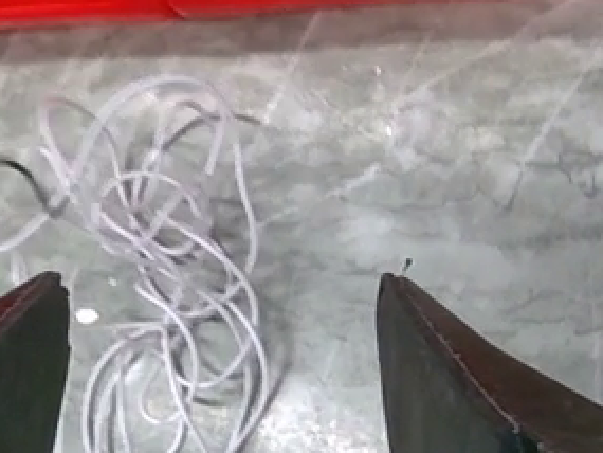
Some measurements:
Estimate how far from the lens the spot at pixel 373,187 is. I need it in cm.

24 centimetres

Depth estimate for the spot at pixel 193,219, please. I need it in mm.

261 millimetres

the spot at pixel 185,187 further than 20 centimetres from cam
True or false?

True

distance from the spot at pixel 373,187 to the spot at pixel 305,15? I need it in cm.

6 centimetres

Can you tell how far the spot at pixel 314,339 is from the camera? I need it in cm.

24 centimetres

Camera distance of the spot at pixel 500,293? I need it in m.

0.22 metres

